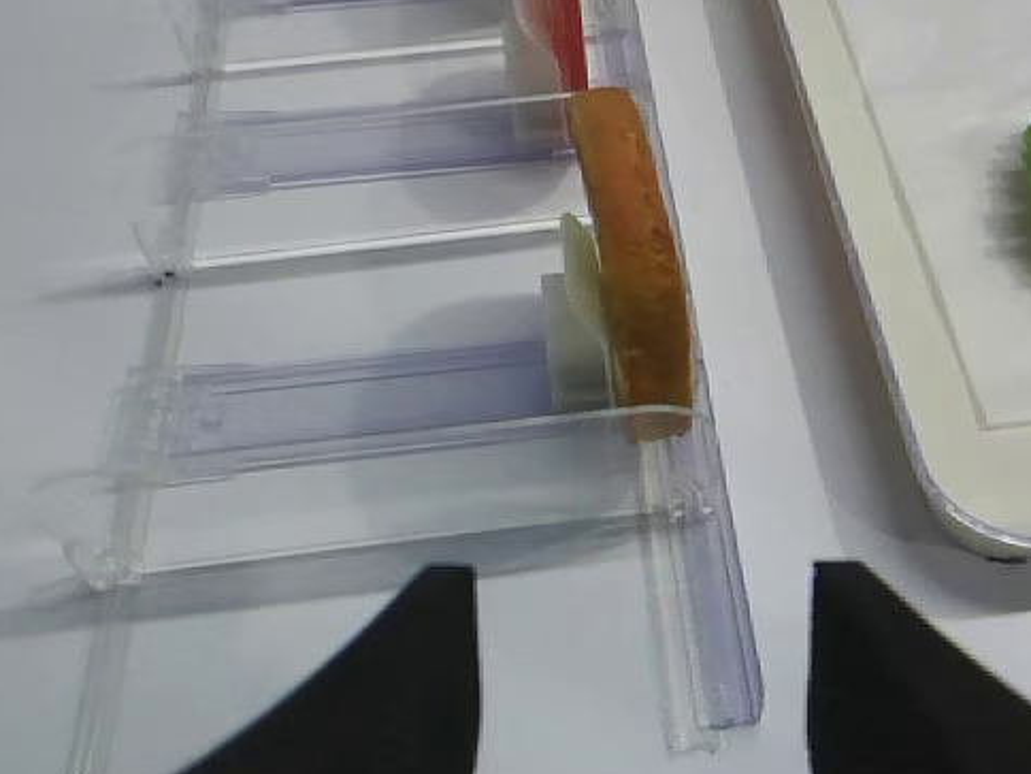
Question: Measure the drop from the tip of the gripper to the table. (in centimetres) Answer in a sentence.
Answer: The tips are 16.4 cm up.

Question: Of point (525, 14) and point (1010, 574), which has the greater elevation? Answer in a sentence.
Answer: Point (525, 14) is higher.

